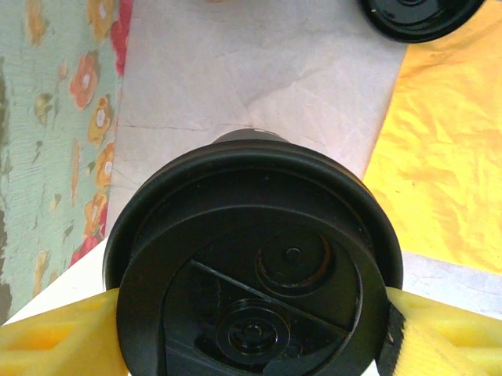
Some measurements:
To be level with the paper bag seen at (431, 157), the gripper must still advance 164 mm.
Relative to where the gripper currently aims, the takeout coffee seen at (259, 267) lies 2 mm to the right and 19 mm up.
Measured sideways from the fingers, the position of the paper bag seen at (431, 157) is 145 mm to the right.
